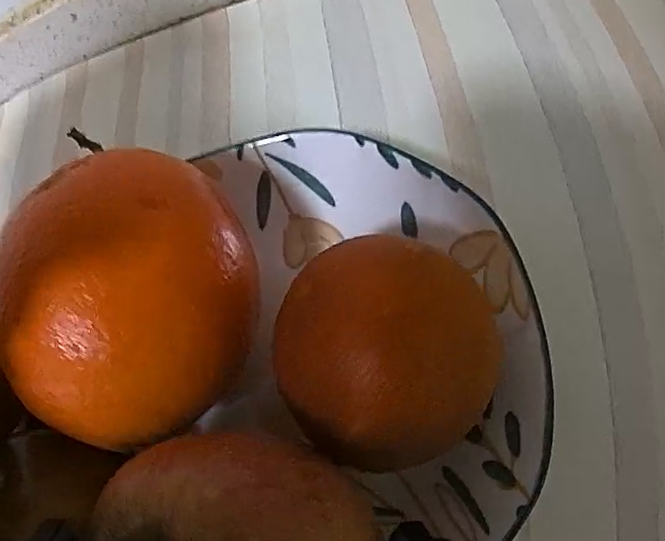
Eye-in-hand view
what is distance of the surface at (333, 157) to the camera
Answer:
0.168m
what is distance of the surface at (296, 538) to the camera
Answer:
0.088m
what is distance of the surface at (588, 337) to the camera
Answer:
0.155m
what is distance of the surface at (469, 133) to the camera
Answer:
0.189m
